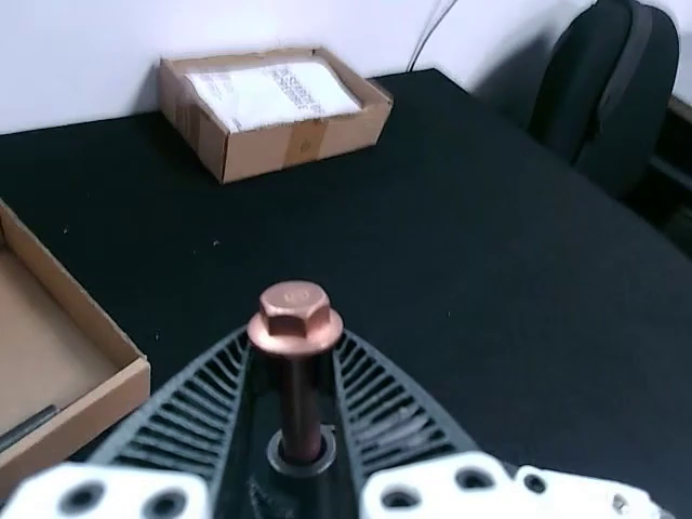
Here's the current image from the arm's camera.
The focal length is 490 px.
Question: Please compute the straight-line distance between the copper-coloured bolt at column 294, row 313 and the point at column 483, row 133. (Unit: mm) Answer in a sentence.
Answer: The Euclidean distance from the copper-coloured bolt at column 294, row 313 to the point at column 483, row 133 measures 545 mm.

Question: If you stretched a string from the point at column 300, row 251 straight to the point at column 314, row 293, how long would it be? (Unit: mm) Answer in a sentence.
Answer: The Euclidean distance from the point at column 300, row 251 to the point at column 314, row 293 measures 272 mm.

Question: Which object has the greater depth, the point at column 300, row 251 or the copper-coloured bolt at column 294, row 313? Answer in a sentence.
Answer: Between the point at column 300, row 251 and the copper-coloured bolt at column 294, row 313, the object deeper in the scene is the point at column 300, row 251.

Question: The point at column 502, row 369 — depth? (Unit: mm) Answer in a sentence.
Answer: The camera is separated from the point at column 502, row 369 by 348 mm.

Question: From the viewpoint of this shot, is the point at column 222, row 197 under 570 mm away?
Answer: yep

